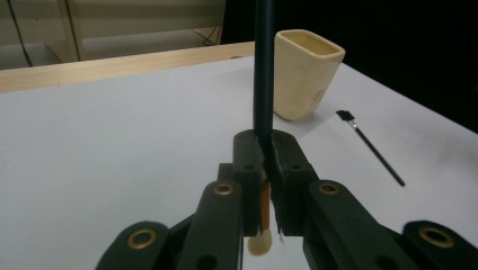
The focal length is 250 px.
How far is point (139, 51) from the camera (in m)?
1.66
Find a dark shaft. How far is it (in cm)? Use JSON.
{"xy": [264, 93], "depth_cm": 8.1}
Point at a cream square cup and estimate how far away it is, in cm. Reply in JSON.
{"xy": [308, 55], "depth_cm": 30.5}
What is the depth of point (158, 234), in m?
0.06
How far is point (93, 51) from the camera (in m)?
1.41
